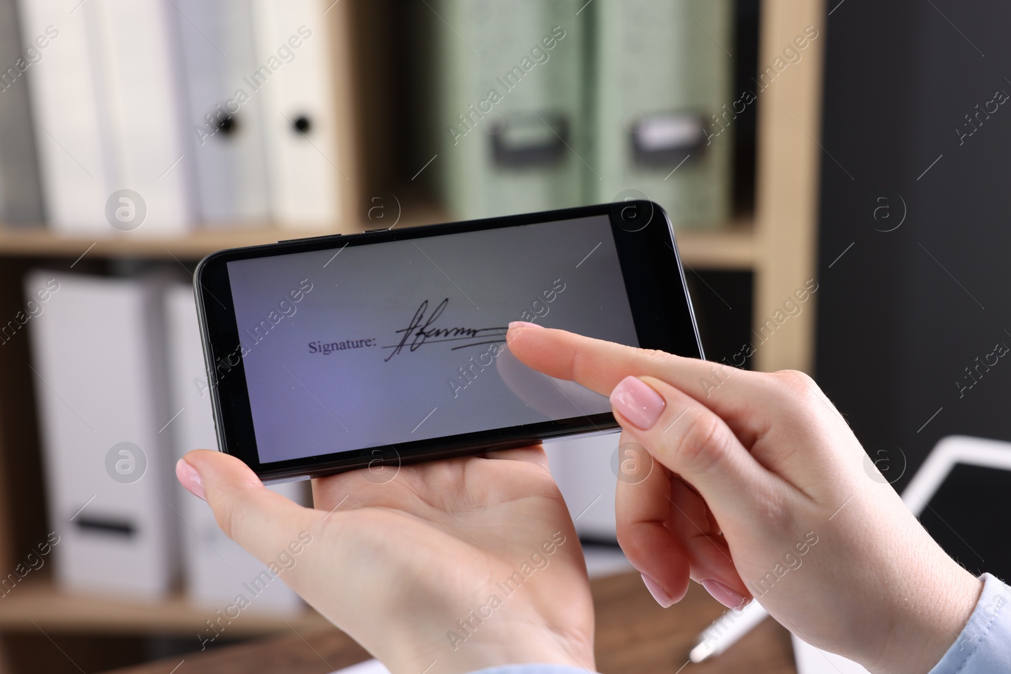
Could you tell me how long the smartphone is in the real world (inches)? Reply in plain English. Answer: My estimate is 6.2 in.
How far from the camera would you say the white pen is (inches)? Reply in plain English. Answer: The camera is 16.9 in from the white pen.
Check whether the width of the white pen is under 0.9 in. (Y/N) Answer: Y
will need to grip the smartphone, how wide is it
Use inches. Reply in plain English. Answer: Roughly 3.0 in.
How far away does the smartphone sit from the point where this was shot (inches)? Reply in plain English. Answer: Roughly 14.5 in.
